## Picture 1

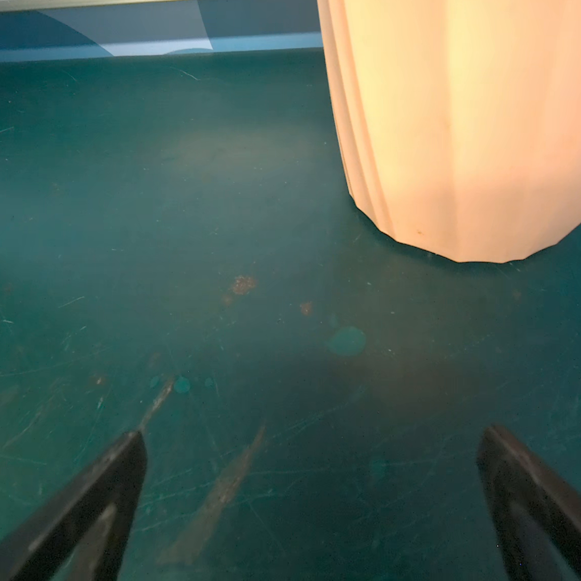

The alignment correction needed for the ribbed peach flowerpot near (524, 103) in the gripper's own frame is three inches to the right and three inches up.
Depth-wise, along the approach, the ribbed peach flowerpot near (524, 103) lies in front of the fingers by two inches.
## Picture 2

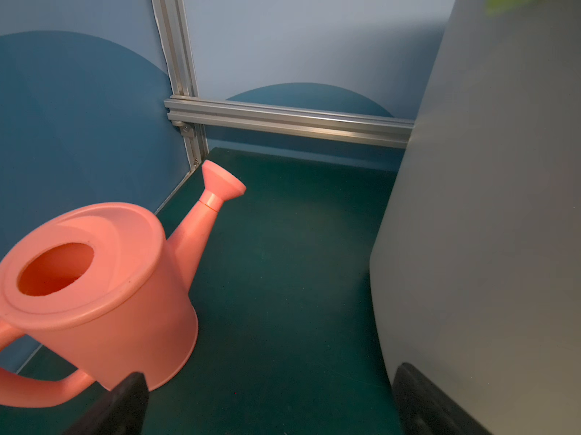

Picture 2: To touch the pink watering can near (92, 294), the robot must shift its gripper four inches to the left, zero inches up and two inches forward.
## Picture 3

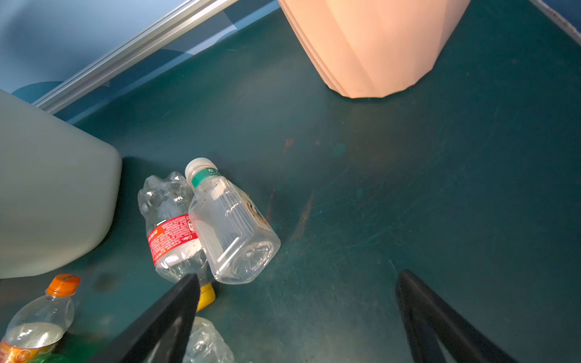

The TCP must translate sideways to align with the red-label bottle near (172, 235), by five inches to the left.
